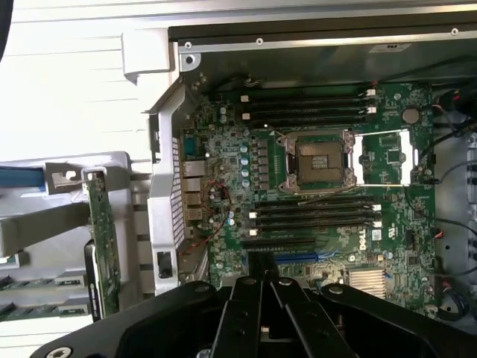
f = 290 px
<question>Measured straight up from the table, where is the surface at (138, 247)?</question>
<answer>about 0 mm</answer>
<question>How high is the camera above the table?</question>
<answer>about 375 mm</answer>
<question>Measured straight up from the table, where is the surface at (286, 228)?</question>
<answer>about 18 mm</answer>
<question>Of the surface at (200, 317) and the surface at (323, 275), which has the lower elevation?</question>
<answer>the surface at (323, 275)</answer>
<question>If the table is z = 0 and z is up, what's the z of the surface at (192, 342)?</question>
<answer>about 278 mm</answer>
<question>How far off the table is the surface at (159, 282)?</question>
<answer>about 169 mm</answer>
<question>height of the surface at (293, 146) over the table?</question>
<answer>about 20 mm</answer>
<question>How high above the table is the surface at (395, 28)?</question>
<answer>about 162 mm</answer>
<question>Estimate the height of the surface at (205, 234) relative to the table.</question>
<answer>about 17 mm</answer>
